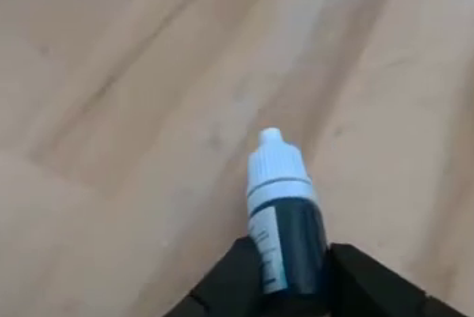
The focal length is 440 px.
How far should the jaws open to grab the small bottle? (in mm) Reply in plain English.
The small bottle is roughly 18 mm across.
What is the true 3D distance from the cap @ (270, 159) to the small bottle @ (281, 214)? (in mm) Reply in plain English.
The straight-line distance between the cap and the small bottle is 18 mm.
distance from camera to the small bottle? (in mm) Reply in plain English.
In this image, the depth of the small bottle is roughly 103 mm.
